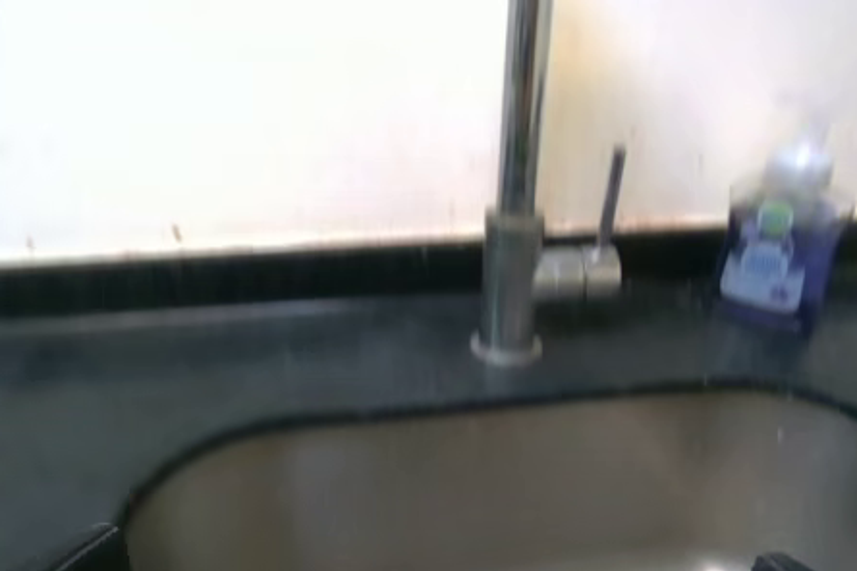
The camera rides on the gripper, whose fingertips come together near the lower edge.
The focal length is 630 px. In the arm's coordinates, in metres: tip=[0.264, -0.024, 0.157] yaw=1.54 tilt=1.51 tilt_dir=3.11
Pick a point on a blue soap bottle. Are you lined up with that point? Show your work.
Blue soap bottle: at (786, 244)
Where the gripper would land if lowered vertically: below the image
Gap right in the image ~ 0.233 m
Gap up in the image ~ 0.343 m
Image right, in the arm's axes = (cos(yaw), sin(yaw)) = (cos(1.54), sin(1.54)) = (0.031, 1.000)
Image up, in the arm's axes = (-sin(yaw), cos(yaw)) = (-1.000, 0.031)
Move = gap right * image right + gap up * image up = 0.233 * (0.031, 1.000) + 0.343 * (-1.000, 0.031) = (-0.336, 0.244) m
New position = tip + move = (0.264, -0.024) + (-0.336, 0.244) = (-0.072, 0.220) m
Length of the move = sqrt((-0.336)**2 + 0.244**2) = 0.415 m
Lined up (within 0.02 m)? 0.415 >= 0.02, so no
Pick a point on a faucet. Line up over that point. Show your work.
Faucet: at (518, 174)
Where the gripper would land if lowered vertically: below the image
Gap right in the image ~ 0.043 m
Gap up in the image ~ 0.300 m
Image right, in the arm's axes = (cos(yaw), sin(yaw)) = (cos(1.54), sin(1.54)) = (0.031, 1.000)
Image up, in the arm's axes = (-sin(yaw), cos(yaw)) = (-1.000, 0.031)
Move = gap right * image right + gap up * image up = 0.043 * (0.031, 1.000) + 0.300 * (-1.000, 0.031) = (-0.299, 0.052) m
New position = tip + move = (0.264, -0.024) + (-0.299, 0.052) = (-0.035, 0.028) m
Length of the move = sqrt((-0.299)**2 + 0.052**2) = 0.303 m
Lined up before the move (within 0.02 m)? 0.303 >= 0.02, so no
